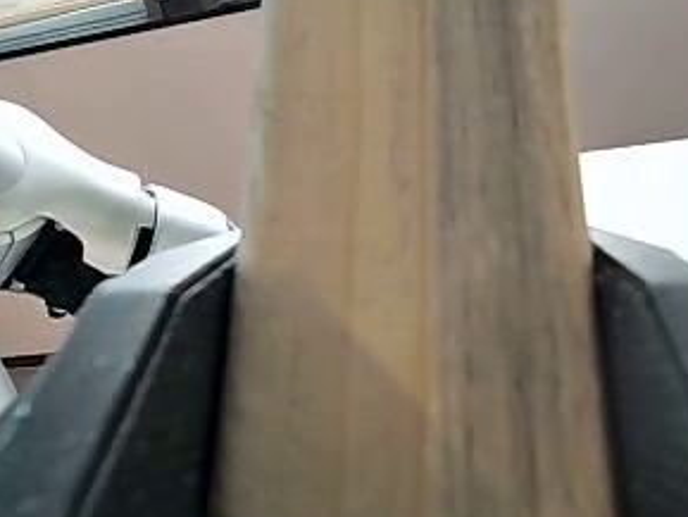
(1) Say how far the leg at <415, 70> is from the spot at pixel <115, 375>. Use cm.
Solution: roughly 5.0 centimeters
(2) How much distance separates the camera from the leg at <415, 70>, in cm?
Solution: The depth is 9.0 centimeters.
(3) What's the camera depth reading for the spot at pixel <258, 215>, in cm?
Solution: The camera is 9.0 centimeters from the spot at pixel <258, 215>.
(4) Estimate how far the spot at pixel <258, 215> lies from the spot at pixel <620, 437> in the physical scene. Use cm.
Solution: Roughly 4.9 centimeters.
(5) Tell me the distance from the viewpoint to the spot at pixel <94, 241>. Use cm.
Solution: Around 38.4 centimeters.
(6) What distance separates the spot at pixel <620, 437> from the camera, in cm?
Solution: 7.3 centimeters from the camera.
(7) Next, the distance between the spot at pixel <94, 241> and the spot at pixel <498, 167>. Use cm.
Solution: About 33.3 centimeters apart.
